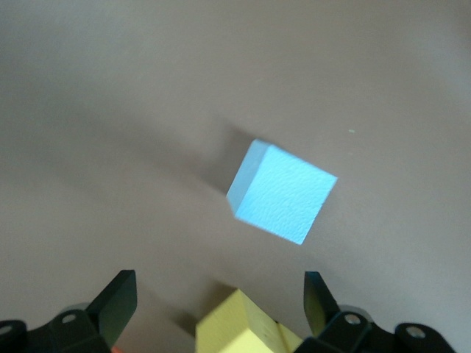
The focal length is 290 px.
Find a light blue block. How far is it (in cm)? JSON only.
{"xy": [278, 191], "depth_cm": 21.1}
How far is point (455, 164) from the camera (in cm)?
29.8
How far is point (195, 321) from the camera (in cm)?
29.3
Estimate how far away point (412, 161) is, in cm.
29.1
